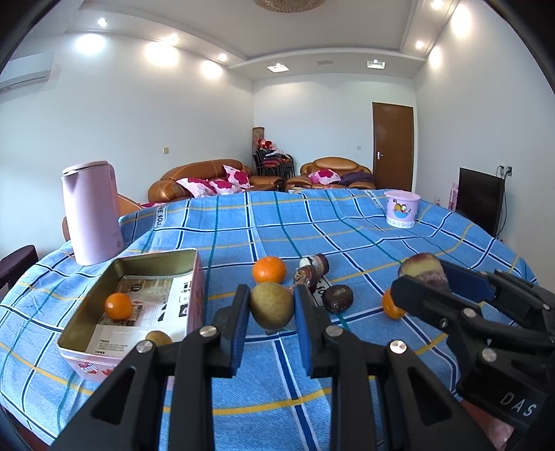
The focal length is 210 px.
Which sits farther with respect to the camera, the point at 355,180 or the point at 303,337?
the point at 355,180

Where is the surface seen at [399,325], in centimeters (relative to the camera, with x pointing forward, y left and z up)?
(19.5, -14.6, -10.1)

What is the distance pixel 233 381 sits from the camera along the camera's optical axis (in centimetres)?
15.1

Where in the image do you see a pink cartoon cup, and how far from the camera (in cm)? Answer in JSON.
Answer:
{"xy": [401, 210], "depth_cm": 46.1}

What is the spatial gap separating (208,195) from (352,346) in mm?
2419

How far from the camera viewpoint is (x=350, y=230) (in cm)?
45.4

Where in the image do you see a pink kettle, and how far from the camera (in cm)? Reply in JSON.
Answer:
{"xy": [92, 212], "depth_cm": 31.5}

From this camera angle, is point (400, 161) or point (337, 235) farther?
point (400, 161)

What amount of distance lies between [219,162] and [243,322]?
3412 mm

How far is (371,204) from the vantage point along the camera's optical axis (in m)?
0.57

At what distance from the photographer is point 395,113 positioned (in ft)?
10.51

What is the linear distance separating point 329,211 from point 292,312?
0.47m

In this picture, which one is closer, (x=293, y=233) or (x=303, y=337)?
(x=303, y=337)

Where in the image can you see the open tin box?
(196, 274)

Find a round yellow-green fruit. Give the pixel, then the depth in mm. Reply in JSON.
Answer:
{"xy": [272, 311], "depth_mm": 103}

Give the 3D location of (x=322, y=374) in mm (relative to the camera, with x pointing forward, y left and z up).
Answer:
(65, -19, -50)

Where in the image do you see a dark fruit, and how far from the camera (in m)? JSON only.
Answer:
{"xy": [338, 298], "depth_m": 0.226}

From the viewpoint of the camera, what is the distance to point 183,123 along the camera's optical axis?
2.58 metres

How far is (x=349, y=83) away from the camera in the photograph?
10.856ft

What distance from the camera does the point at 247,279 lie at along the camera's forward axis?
0.989 feet

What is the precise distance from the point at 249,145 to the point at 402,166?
10.692 feet

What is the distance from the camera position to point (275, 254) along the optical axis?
367 millimetres
